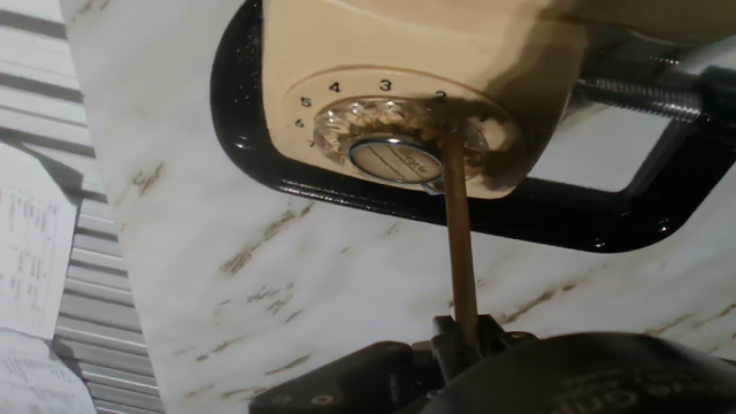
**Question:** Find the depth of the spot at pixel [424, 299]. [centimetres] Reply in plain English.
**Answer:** The depth is 42.5 centimeters.

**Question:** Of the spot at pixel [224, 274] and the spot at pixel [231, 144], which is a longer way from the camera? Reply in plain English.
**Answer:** The spot at pixel [224, 274], I'd say.

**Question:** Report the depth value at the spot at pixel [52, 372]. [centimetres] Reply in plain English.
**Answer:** The spot at pixel [52, 372] sits about 57.2 centimeters away.

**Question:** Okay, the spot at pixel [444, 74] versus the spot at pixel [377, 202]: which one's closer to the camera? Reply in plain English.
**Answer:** The closer one is the spot at pixel [444, 74].

